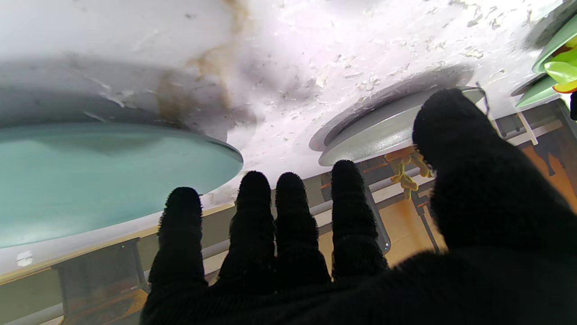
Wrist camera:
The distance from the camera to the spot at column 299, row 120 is 19 cm.
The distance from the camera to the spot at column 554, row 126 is 80 cm.
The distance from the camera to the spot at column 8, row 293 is 39 cm.
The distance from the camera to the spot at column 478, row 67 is 21 cm.
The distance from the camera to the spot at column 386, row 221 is 60 cm.
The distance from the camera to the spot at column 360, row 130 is 21 cm.
